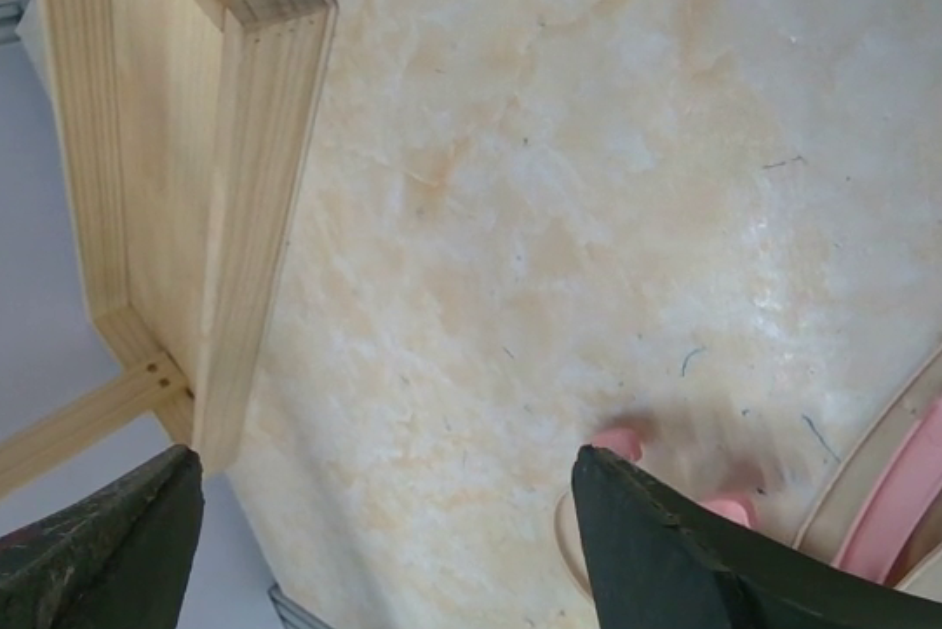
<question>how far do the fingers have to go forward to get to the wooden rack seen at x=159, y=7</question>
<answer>0.401 m</answer>
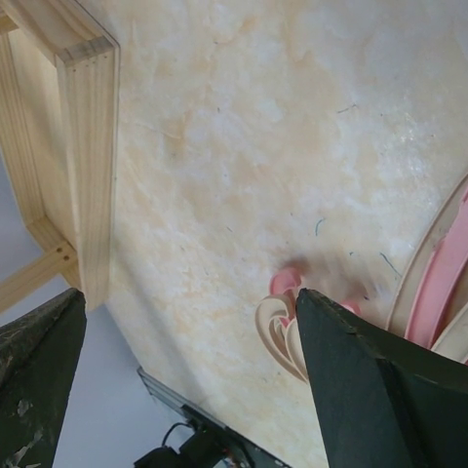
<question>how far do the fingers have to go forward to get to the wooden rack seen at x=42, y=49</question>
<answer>0.259 m</answer>
